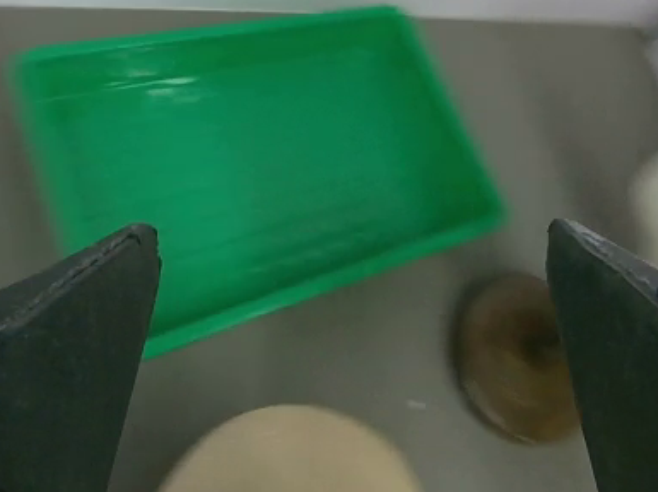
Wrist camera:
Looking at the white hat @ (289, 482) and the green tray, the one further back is the green tray.
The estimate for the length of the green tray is 35.8 centimeters.
